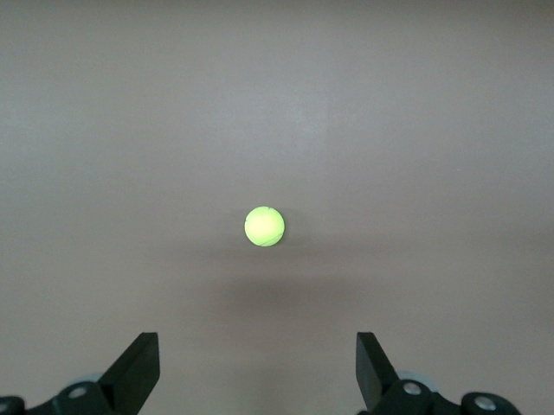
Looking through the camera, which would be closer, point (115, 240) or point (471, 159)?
point (471, 159)

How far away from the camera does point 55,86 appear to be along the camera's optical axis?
554 mm

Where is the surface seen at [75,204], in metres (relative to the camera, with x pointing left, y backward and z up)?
(0.356, -0.581, 0.012)

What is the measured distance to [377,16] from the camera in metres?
0.523

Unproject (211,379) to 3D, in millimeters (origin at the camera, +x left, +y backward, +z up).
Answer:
(126, -618, -312)

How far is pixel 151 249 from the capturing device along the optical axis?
0.588m

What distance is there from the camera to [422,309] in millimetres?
587

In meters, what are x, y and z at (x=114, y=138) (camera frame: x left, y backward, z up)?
(0.279, -0.563, 0.123)

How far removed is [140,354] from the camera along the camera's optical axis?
13.1cm

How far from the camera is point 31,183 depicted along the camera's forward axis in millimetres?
578

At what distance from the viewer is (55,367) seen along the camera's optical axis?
62.5 centimetres

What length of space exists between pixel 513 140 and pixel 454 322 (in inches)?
12.73

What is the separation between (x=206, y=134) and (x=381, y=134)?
28.9 centimetres

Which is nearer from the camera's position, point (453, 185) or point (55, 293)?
point (453, 185)

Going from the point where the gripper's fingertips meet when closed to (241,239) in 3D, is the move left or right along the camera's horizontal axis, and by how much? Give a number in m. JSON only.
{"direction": "left", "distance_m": 0.056}

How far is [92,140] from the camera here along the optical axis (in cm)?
56.5

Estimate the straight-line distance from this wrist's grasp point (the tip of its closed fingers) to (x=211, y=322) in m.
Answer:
0.473

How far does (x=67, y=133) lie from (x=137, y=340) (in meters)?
0.544

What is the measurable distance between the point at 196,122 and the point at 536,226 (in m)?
0.596

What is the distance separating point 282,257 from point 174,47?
391mm

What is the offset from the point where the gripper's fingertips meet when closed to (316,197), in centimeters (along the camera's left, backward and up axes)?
(-7.2, -40.3, 8.5)

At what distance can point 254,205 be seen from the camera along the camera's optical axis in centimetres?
57.3

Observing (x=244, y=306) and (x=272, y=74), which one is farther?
(x=244, y=306)

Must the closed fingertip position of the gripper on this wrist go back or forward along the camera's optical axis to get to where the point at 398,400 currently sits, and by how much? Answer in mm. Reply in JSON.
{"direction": "back", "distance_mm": 65}

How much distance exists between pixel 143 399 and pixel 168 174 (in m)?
0.476
